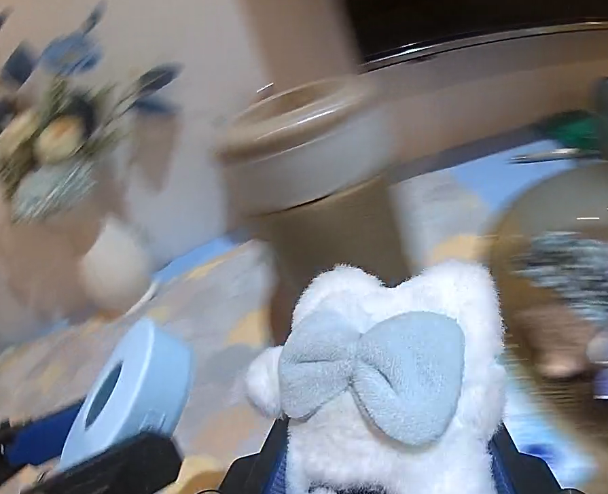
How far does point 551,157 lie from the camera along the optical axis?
425mm

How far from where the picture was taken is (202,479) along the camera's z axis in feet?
0.853

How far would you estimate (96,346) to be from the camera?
1.507 ft

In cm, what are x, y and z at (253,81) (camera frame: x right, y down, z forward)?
(-6.5, -19.2, 46.0)

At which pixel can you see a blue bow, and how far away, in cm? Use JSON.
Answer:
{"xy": [390, 416], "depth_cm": 7.3}

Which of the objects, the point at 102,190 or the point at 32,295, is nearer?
the point at 102,190

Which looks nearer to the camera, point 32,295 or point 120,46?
point 120,46

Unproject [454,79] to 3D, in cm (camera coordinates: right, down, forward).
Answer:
(17.8, -21.7, 47.5)

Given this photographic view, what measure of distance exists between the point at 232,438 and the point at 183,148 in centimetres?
34.8

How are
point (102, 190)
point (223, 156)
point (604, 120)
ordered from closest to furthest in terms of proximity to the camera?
point (223, 156) → point (604, 120) → point (102, 190)

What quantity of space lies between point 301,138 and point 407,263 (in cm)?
7.7

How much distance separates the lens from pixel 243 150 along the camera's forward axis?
0.145m

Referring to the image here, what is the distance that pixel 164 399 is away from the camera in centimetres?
11.9

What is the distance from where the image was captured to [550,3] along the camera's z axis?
332 mm

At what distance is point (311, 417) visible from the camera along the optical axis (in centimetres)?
8.5

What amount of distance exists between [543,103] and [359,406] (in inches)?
22.48

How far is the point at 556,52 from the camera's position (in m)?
0.452

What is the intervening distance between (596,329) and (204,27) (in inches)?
18.34
